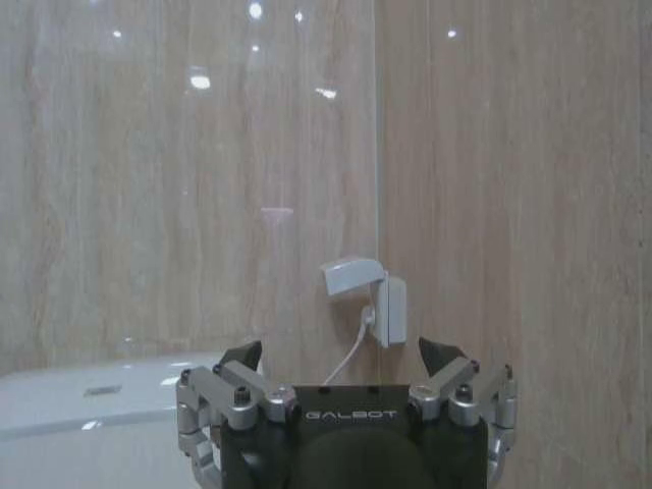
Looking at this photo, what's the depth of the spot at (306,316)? Estimated at 65.6 centimetres.
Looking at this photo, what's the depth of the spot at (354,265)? Estimated at 60.2 centimetres.
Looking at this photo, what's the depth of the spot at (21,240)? Estimated at 58.6 centimetres.
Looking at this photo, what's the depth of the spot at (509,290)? Estimated at 39.7 centimetres.
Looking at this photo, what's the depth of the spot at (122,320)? Estimated at 60.4 centimetres.
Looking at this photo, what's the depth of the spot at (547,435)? Estimated at 34.2 centimetres.
